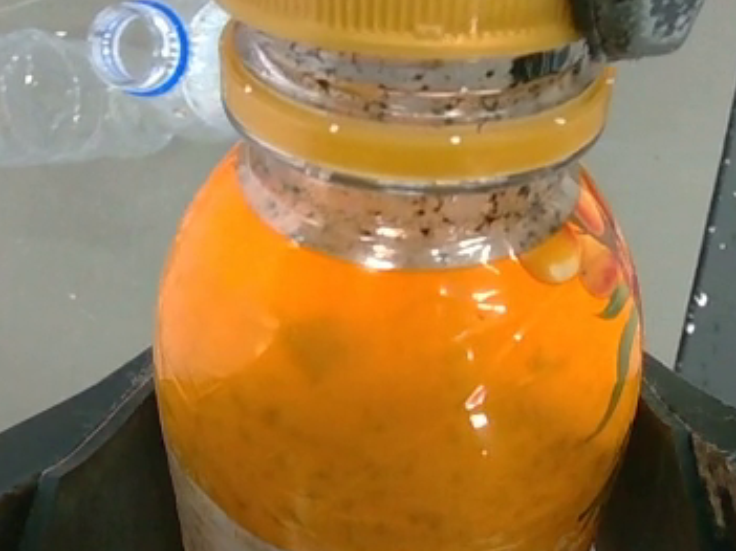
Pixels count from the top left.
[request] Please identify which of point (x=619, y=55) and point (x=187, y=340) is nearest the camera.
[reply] point (x=619, y=55)
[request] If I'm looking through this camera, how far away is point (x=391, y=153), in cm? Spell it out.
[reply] seven centimetres
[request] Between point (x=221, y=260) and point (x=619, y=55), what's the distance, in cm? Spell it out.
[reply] five centimetres
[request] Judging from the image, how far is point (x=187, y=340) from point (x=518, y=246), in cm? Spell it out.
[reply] four centimetres
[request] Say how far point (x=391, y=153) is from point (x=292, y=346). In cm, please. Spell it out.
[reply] two centimetres
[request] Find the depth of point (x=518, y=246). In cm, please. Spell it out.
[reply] eight centimetres
